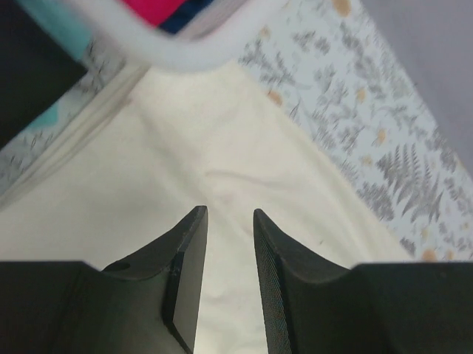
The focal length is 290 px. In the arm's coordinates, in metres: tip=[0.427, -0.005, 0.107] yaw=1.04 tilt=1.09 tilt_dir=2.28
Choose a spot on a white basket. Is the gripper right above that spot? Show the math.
White basket: at (219, 32)
Going straight down, the gripper lands at: (172, 214)
Offset right in the picture ≈ -0.019 m, after correcting for the viewing angle (in raw pixels, the point is right of the landing spot)
Offset up in the picture ≈ 0.080 m
Picture right, in the arm's axes = (cos(yaw), sin(yaw)) = (cos(1.04), sin(1.04)) = (0.506, 0.862)
Picture up, in the arm's axes = (-sin(yaw), cos(yaw)) = (-0.862, 0.506)
Move = offset right · picture right + offset up · picture up = -0.019 · (0.506, 0.862) + 0.080 · (-0.862, 0.506) = (-0.079, 0.024) m
New position = tip + move = (0.427, -0.005) + (-0.079, 0.024) = (0.348, 0.019) m
Length of the move = √((-0.079)² + 0.024²) = 0.083 m
Lined up (within 0.02 m)? 0.083 ≥ 0.02, so no
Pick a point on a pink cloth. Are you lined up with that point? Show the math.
Pink cloth: at (155, 11)
Going straight down, the gripper lands at: (172, 214)
Offset right in the picture ≈ -0.027 m
Offset up in the picture ≈ 0.136 m
Picture right, in the arm's axes = (cos(yaw), sin(yaw)) = (cos(1.04), sin(1.04)) = (0.506, 0.862)
Picture up, in the arm's axes = (-sin(yaw), cos(yaw)) = (-0.862, 0.506)
Move = offset right · picture right + offset up · picture up = -0.027 · (0.506, 0.862) + 0.136 · (-0.862, 0.506) = (-0.131, 0.046) m
New position = tip + move = (0.427, -0.005) + (-0.131, 0.046) = (0.296, 0.041) m
Length of the move = √((-0.131)² + 0.046²) = 0.139 m
Lined up (within 0.02 m)? 0.139 ≥ 0.02, so no
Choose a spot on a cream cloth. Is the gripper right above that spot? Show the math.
Cream cloth: at (189, 140)
Going straight down, the gripper lands at: (172, 214)
Offset right in the picture ≈ 0.012 m
Offset up in the picture ≈ 0.058 m
Picture right, in the arm's axes = (cos(yaw), sin(yaw)) = (cos(1.04), sin(1.04)) = (0.506, 0.862)
Picture up, in the arm's axes = (-sin(yaw), cos(yaw)) = (-0.862, 0.506)
Move = offset right · picture right + offset up · picture up = 0.012 · (0.506, 0.862) + 0.058 · (-0.862, 0.506) = (-0.044, 0.040) m
New position = tip + move = (0.427, -0.005) + (-0.044, 0.040) = (0.383, 0.035) m
Length of the move = √((-0.044)² + 0.040²) = 0.059 m
Lined up (within 0.02 m)? 0.059 ≥ 0.02, so no
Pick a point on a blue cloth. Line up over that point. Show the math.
Blue cloth: at (182, 16)
Going straight down, the gripper lands at: (172, 214)
Offset right in the picture ≈ -0.006 m, after correcting for the viewing angle (in raw pixels, the point is right of the landing spot)
Offset up in the picture ≈ 0.141 m
Picture right, in the arm's axes = (cos(yaw), sin(yaw)) = (cos(1.04), sin(1.04)) = (0.506, 0.862)
Picture up, in the arm's axes = (-sin(yaw), cos(yaw)) = (-0.862, 0.506)
Move = offset right · picture right + offset up · picture up = -0.006 · (0.506, 0.862) + 0.141 · (-0.862, 0.506) = (-0.125, 0.066) m
New position = tip + move = (0.427, -0.005) + (-0.125, 0.066) = (0.302, 0.061) m
Length of the move = √((-0.125)² + 0.066²) = 0.141 m
Lined up before the move (within 0.02 m)? 0.141 ≥ 0.02, so no
